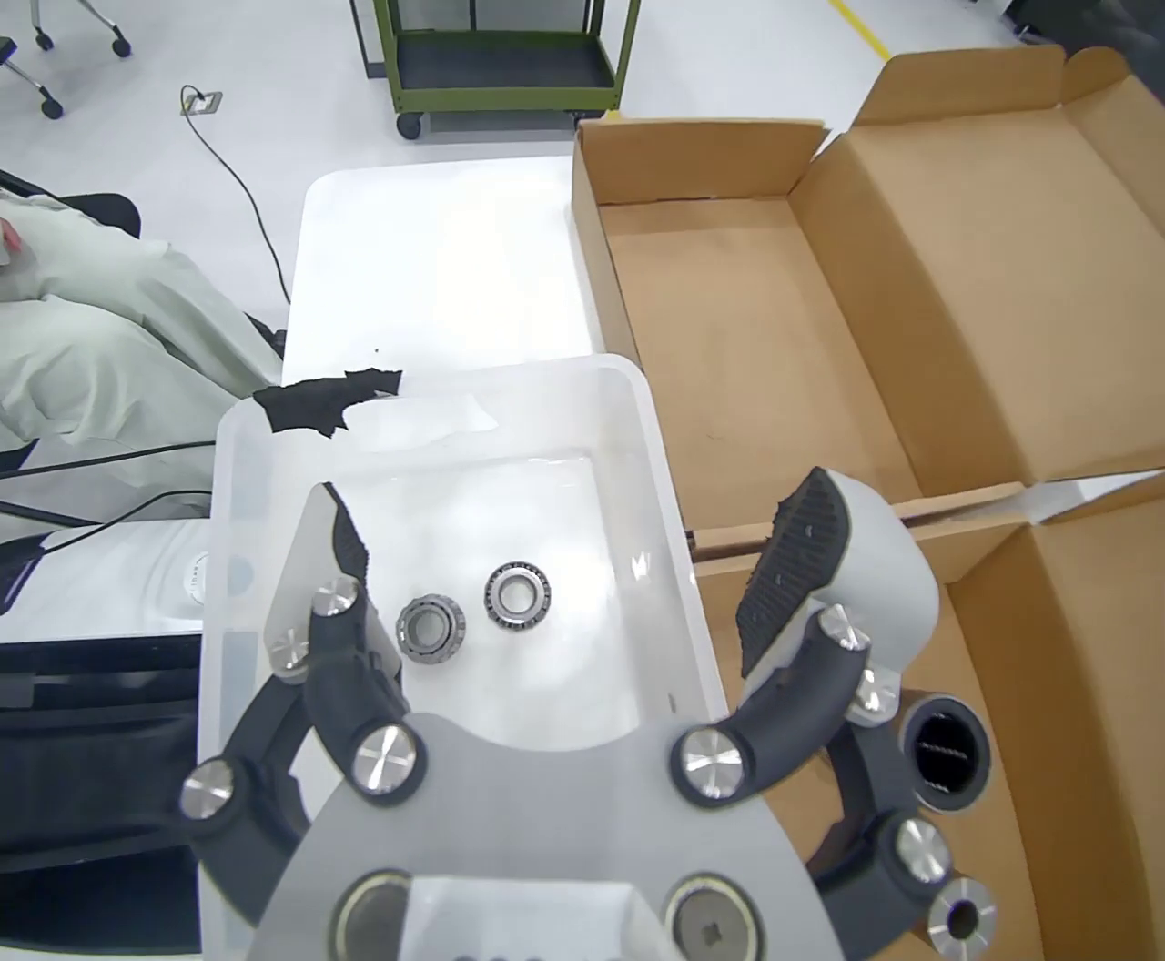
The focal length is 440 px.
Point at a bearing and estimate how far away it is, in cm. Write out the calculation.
Position in the image: (430, 631)
Edge pixels: (396, 629), (465, 629)
Apparent span = 465 - 396 = 69 px
True span ~ 3.8 cm
Depth = focal length * true span / apparent span = 440 * 3.8 / 69 = 24.2 cm
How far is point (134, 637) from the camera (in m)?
0.433
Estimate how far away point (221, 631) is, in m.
0.160
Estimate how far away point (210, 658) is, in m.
0.155
